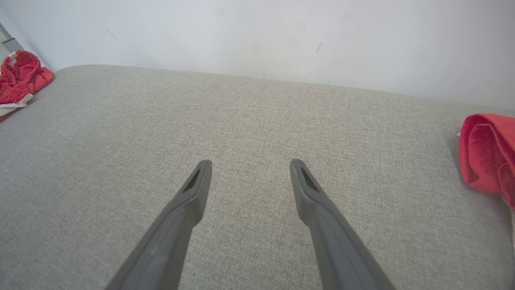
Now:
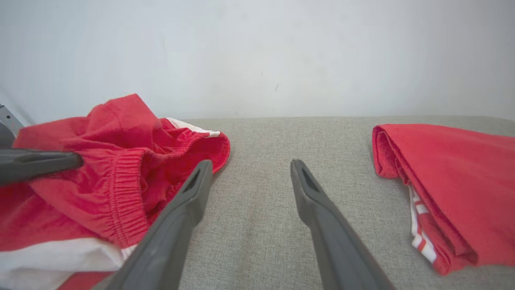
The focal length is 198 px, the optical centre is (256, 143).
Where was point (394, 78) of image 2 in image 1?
[474, 54]
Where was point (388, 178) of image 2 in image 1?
[482, 192]
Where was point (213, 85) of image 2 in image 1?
[240, 34]
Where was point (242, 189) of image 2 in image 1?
[272, 174]
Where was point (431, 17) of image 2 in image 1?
out of view
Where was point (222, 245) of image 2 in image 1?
[241, 252]
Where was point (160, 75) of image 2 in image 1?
[180, 15]
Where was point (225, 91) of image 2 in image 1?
[254, 44]
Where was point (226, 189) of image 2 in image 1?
[251, 170]
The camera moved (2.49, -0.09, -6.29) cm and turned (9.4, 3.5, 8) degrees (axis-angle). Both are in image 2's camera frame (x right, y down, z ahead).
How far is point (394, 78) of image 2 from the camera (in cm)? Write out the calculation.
Same point in image 1: (474, 54)
Lens distortion: too large to triangulate
Estimated depth ≈ 39.9 cm
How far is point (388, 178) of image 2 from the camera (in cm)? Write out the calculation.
Same point in image 1: (482, 192)
Lens distortion: too large to triangulate
Estimated depth ≈ 20.8 cm
